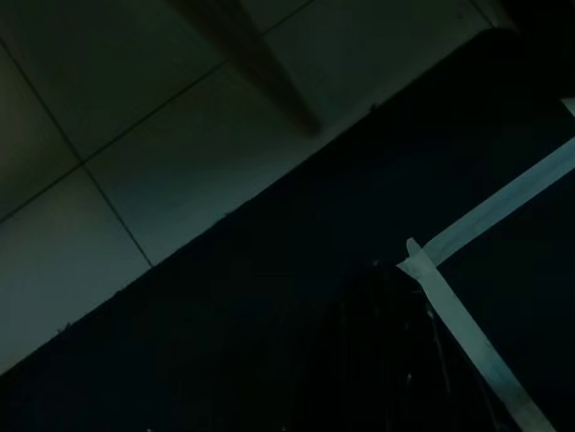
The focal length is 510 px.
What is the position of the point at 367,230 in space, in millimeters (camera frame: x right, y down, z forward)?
(90, 16, 571)

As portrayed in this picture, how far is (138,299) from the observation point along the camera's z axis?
0.60 m

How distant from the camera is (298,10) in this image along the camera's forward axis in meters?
0.60

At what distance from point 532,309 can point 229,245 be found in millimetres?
345

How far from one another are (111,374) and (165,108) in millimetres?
307

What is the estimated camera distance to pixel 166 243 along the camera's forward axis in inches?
23.62

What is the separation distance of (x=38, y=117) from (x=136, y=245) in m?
0.20

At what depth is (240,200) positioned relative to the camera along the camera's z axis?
0.59 m

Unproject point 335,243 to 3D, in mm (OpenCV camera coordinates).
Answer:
(55, 30, 574)

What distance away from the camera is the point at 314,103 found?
1.938 ft

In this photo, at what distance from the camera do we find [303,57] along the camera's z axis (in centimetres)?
59.6

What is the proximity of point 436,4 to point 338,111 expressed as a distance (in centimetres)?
17.5

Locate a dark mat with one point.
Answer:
(244, 402)

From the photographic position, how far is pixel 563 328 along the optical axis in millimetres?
534

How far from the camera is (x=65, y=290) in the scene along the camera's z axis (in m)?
0.61
